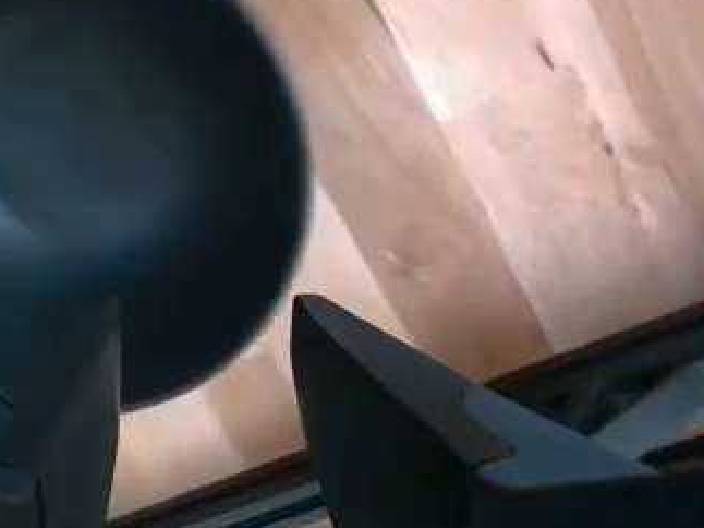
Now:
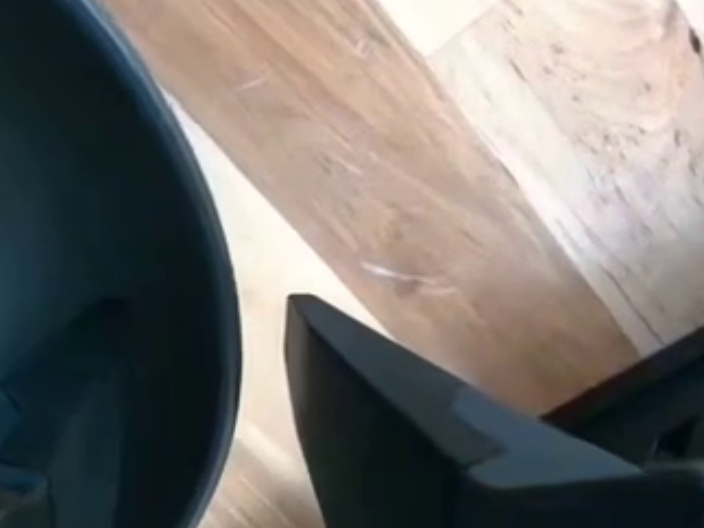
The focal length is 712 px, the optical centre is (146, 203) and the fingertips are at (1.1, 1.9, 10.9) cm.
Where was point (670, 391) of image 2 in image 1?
[560, 376]
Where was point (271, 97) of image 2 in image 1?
[340, 127]
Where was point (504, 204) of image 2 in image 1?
[477, 229]
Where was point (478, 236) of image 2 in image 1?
[456, 247]
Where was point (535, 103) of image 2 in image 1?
[504, 166]
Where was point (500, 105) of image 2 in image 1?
[482, 163]
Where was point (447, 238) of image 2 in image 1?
[436, 244]
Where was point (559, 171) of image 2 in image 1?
[514, 214]
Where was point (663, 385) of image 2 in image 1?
[557, 372]
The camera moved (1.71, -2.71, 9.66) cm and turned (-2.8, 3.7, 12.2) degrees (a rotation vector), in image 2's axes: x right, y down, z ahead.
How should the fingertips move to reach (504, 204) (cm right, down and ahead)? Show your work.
Match in image 1: (477, 229)
Lens distortion: small
Corrected for the turn = (477, 229) rotated by (2.8, -3.7, -12.2) degrees = (418, 130)
Shift in x = 418 - 504 = -86 px
Pixels from centre = 418 - 146 = 272 px
Depth = (focal length · move right - pixels from centre · move ahead) / shift = (712 · 1.71 - 272 · 9.66) / (-86) = (1217.52 - 2627.52) / (-86) = -1410 / (-86) = 16.4 cm
Right of the camera = (x - centre x) · depth / focal length = (504 - 146) · 16.4 / 712 = 8.2 cm
Down from the camera = (y - centre y) · depth / focal length = (204 - 203) · 16.4 / 712 = 0.0 cm
From the fingertips = (right, down, depth) - fingertips = (8.2, 0.0, 16.4) - (1.1, 1.9, 10.9) = (7.1, -1.9, 5.5) cm
Between the fingers? no
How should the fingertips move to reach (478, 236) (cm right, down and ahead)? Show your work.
Match in image 1: (456, 247)
Lens distortion: small
Corrected for the turn = (456, 247) rotated by (2.8, -3.7, -12.2) degrees = (402, 152)
Shift in y = 152 - 236 = -84 px
Pixels from centre = 152 - 203 = -51 px
Depth = (focal length · move down - pixels from centre · move ahead) / shift = (712 · (-2.71) - (-51) · 9.66) / (-84) = (-1929.52 - (-492.66)) / (-84) = -1436.86 / (-84) = 17.1 cm
Right of the camera = (x - centre x) · depth / focal length = (478 - 146) · 17.1 / 712 = 8.0 cm
Down from the camera = (y - centre y) · depth / focal length = (236 - 203) · 17.1 / 712 = 0.8 cm
From the fingertips = (right, down, depth) - fingertips = (8.0, 0.8, 17.1) - (1.1, 1.9, 10.9) = (6.9, -1.1, 6.2) cm
Between the fingers? no
